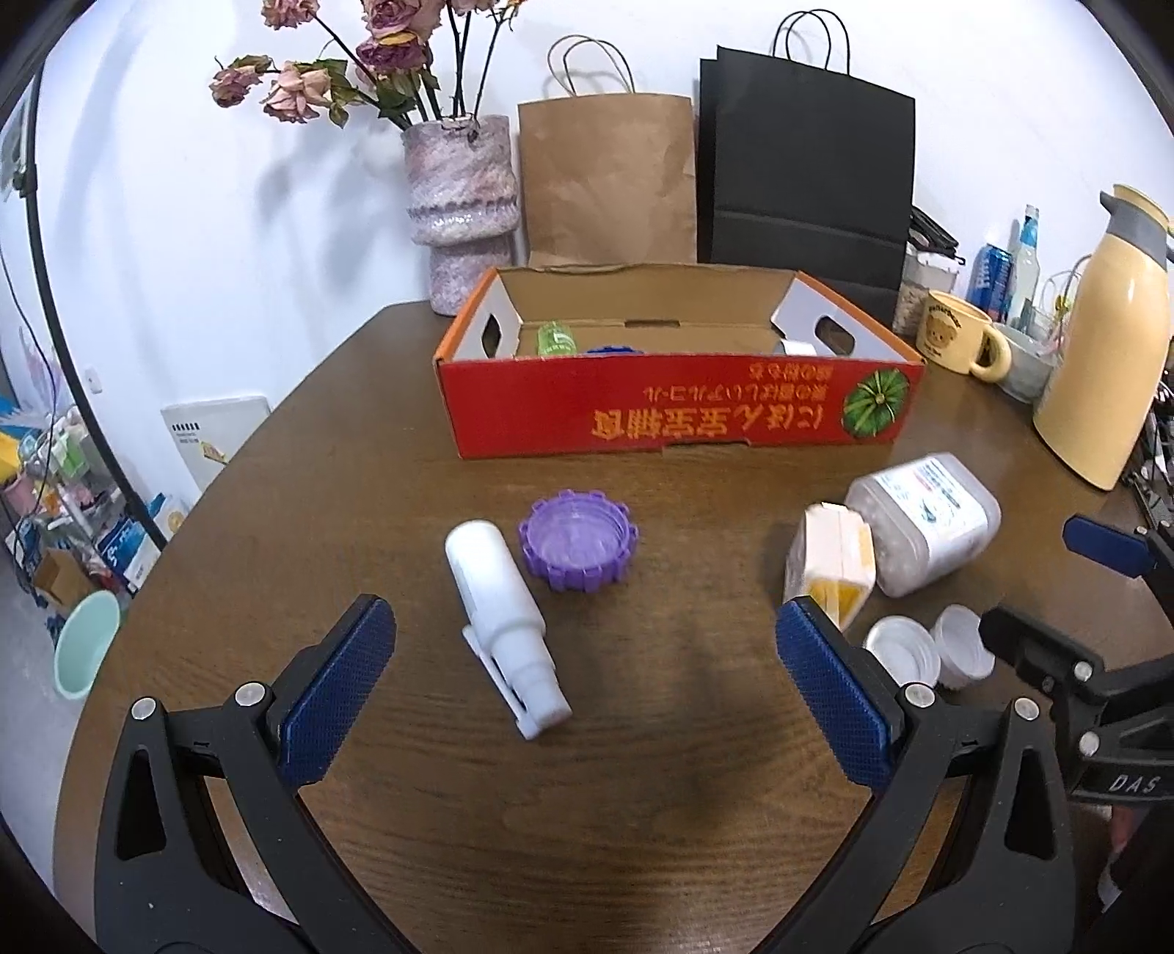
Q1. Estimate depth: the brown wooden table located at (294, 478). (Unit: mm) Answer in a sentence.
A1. From where the picture was taken, the brown wooden table located at (294, 478) is about 275 mm away.

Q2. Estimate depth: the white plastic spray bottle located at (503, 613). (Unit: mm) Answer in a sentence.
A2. From where the picture was taken, the white plastic spray bottle located at (503, 613) is about 165 mm away.

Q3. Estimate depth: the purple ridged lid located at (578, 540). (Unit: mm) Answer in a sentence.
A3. From where the picture was taken, the purple ridged lid located at (578, 540) is about 206 mm away.

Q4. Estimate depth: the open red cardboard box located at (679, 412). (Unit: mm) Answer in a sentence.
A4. From where the picture was taken, the open red cardboard box located at (679, 412) is about 264 mm away.

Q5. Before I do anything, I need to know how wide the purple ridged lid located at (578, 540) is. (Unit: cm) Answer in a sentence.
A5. The width of the purple ridged lid located at (578, 540) is 5.3 cm.

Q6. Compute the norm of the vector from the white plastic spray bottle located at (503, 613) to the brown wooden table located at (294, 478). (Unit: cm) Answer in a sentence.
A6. As the crow flies, the white plastic spray bottle located at (503, 613) to the brown wooden table located at (294, 478) is 21.3 cm.

